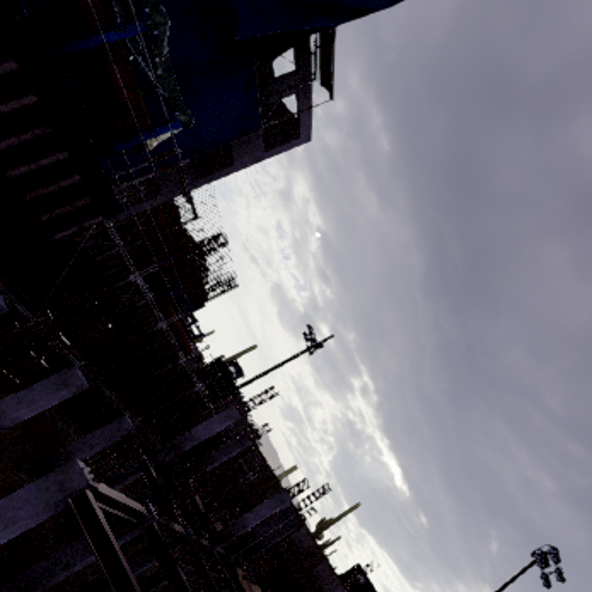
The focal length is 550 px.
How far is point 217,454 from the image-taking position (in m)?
31.7

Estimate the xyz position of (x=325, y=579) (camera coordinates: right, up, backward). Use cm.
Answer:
(304, -2855, -5151)

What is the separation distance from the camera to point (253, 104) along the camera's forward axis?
2604cm

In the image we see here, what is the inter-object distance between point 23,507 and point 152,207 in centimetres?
2072

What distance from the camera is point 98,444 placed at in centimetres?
2217

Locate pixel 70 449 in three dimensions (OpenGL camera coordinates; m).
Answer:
(-8.38, -6.12, -22.13)

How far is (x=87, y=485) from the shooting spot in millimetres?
11651

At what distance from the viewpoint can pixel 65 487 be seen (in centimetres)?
1158

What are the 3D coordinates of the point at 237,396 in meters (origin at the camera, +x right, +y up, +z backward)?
(-4.18, -8.26, -43.63)

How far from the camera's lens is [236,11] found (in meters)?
21.8

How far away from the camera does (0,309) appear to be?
1422 centimetres

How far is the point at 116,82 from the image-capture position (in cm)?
987

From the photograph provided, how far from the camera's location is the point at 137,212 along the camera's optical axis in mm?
30055
